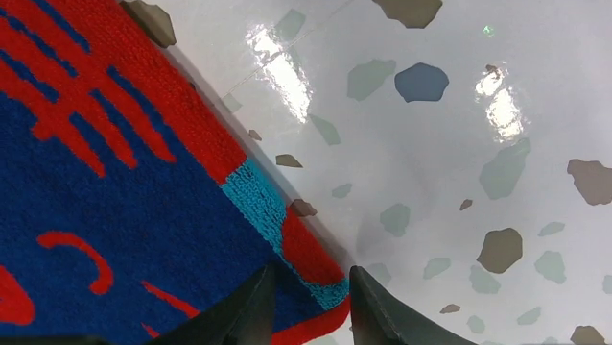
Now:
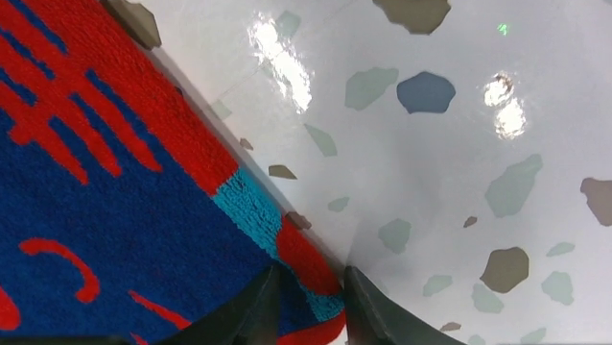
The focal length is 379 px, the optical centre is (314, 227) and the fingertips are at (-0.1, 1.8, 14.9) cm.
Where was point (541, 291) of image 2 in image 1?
[535, 271]
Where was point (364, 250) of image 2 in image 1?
[367, 234]
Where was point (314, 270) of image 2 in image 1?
[317, 260]
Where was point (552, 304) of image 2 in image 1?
[545, 283]
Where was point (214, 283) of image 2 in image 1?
[220, 276]
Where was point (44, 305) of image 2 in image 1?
[59, 298]
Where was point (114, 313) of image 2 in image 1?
[127, 304]
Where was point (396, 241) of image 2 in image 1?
[396, 225]
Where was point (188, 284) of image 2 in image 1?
[196, 276]
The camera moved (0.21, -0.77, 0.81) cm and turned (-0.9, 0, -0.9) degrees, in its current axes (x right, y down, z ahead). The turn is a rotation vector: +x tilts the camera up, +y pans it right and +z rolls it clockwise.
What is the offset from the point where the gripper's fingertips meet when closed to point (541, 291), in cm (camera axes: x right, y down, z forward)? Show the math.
In image 1: (535, 271)
Lens distortion: small
Corrected for the turn = (535, 271) rotated by (0.9, 0, 0.9) degrees = (534, 268)
Disparity in y = 268 − 291 = -23 px
Pixels from centre = 268 − 227 = 41 px
Depth = (focal length × move down − pixels from centre × move ahead) / disparity = (379 × (-0.77) − 41 × 0.81) / (-23) = (-291.83 − 33.21) / (-23) = -325.04 / (-23) = 14.1 cm
Right of the camera ≈ 8.6 cm
Down from the camera ≈ 2.4 cm
Offset = (right, down, depth) − fingertips = (8.6, 2.4, 14.1) − (-0.1, 1.8, 14.9) = (8.7, 0.6, -0.8) cm
Between the fingers? no
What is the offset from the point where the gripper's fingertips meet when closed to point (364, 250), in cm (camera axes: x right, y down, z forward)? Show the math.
In image 1: (367, 234)
Lens distortion: small
Corrected for the turn = (367, 234) rotated by (0.9, 0, 0.9) degrees = (367, 229)
Disparity in y = 229 − 250 = -21 px
Pixels from centre = 229 − 227 = 2 px
Depth = (focal length × move down − pixels from centre × move ahead) / disparity = (379 × (-0.77) − 2 × 0.81) / (-21) = (-291.83 − 1.62) / (-21) = -293.45 / (-21) = 14.0 cm
Right of the camera = (x − centre x) × depth / focal length = (364 − 314) × 14.0 / 379 = 1.8 cm
Down from the camera = (y − centre y) × depth / focal length = (250 − 227) × 14.0 / 379 = 0.8 cm
Offset = (right, down, depth) − fingertips = (1.8, 0.8, 14.0) − (-0.1, 1.8, 14.9) = (1.9, -1.0, -0.9) cm
Between the fingers? maybe
